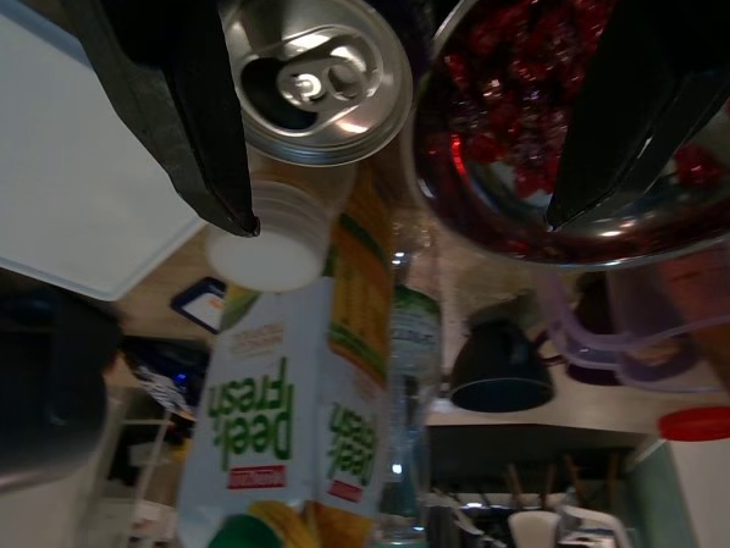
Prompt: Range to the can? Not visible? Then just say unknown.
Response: approx. 0.138 meters

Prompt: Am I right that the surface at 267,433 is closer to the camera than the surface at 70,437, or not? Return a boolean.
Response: true

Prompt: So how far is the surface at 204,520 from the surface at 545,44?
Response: approx. 0.234 meters

